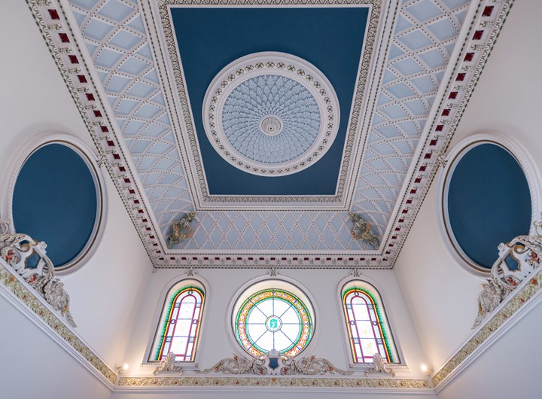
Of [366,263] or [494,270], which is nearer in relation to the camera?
[494,270]

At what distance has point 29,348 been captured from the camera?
6086mm

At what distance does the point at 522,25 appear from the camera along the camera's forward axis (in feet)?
19.0

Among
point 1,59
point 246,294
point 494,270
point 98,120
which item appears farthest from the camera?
point 246,294

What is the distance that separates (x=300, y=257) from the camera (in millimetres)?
11633

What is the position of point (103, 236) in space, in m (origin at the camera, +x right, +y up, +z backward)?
(-4.20, -0.93, -8.47)

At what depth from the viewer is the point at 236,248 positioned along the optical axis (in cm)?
1170

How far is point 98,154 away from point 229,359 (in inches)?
252

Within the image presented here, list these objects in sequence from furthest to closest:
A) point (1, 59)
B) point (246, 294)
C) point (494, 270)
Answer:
point (246, 294) → point (494, 270) → point (1, 59)

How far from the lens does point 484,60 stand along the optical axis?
6863 millimetres

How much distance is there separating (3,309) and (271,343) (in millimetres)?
6827

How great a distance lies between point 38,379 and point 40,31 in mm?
6441

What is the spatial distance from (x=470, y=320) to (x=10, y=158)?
9.61 metres

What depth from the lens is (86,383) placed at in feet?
25.5

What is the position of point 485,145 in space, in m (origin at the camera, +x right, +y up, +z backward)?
(4.47, 1.12, -7.05)

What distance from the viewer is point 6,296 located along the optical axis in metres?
5.49

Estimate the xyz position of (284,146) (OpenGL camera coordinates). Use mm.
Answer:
(432, 1645, -10469)

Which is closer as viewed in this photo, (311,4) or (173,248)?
(311,4)

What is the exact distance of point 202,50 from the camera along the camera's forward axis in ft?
27.1

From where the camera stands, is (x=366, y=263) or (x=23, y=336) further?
(x=366, y=263)

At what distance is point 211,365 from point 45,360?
4112mm

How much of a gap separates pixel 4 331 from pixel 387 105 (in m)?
9.29

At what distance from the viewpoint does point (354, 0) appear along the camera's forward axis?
24.3 feet
